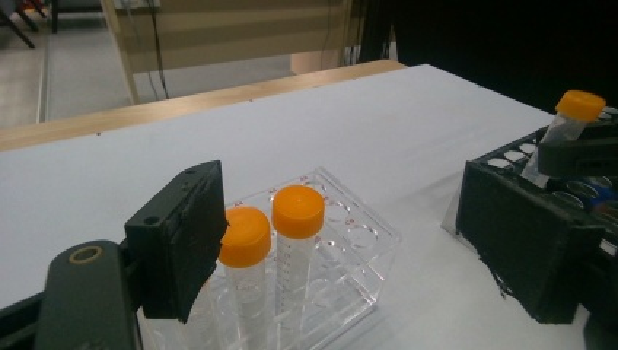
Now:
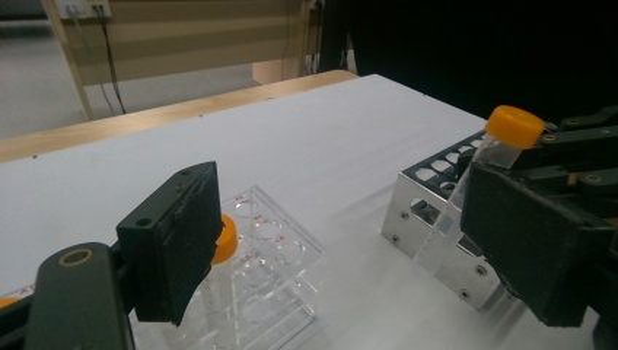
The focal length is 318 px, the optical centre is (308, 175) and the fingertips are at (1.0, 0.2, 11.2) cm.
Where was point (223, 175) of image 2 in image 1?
[276, 159]
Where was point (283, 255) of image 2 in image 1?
[354, 239]
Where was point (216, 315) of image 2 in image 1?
[289, 295]
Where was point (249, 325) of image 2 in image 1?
[316, 309]
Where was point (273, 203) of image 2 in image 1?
[340, 185]
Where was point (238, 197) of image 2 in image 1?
[303, 177]
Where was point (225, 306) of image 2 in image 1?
[298, 286]
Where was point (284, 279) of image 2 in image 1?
[357, 262]
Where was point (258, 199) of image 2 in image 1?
[324, 180]
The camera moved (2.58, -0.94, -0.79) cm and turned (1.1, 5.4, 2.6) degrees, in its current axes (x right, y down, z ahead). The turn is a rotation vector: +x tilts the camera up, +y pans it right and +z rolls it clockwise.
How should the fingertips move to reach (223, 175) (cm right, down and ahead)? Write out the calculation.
Match in image 1: (276, 159)
Lens distortion: small
Without the rotation = (276, 159) rotated by (-1.1, -5.4, -2.6) degrees = (245, 167)
Parallax in x = 245 - 223 = 22 px
Pixels from centre = 245 - 308 = -63 px
Depth = (focal length × move right - pixels from centre × move ahead) / parallax = (318 × 2.58 - (-63) × (-0.79)) / 22 = (820.44 - 49.77) / 22 = 770.67 / 22 = 35.0 cm
Right of the camera = (x - centre x) × depth / focal length = (223 - 308) × 35.0 / 318 = -9.4 cm
Down from the camera = (y - centre y) × depth / focal length = (175 - 175) × 35.0 / 318 = 0.0 cm
Offset = (right, down, depth) - fingertips = (-9.4, 0.0, 35.0) - (1.0, 0.2, 11.2) = (-10.4, -0.2, 23.8) cm
Between the fingers? no
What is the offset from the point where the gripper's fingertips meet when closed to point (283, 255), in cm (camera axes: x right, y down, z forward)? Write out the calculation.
Match in image 1: (354, 239)
Lens distortion: small
Without the rotation = (354, 239) rotated by (-1.1, -5.4, -2.6) degrees = (327, 243)
Parallax in x = 327 - 283 = 44 px
Pixels from centre = 327 - 308 = 19 px
Depth = (focal length × move right - pixels from centre × move ahead) / parallax = (318 × 2.58 - 19 × (-0.79)) / 44 = (820.44 - (-15.01)) / 44 = 835.45 / 44 = 19.0 cm
Right of the camera = (x - centre x) × depth / focal length = (283 - 308) × 19.0 / 318 = -1.5 cm
Down from the camera = (y - centre y) × depth / focal length = (255 - 175) × 19.0 / 318 = 4.8 cm
Offset = (right, down, depth) - fingertips = (-1.5, 4.8, 19.0) - (1.0, 0.2, 11.2) = (-2.5, 4.6, 7.8) cm
Between the fingers? no
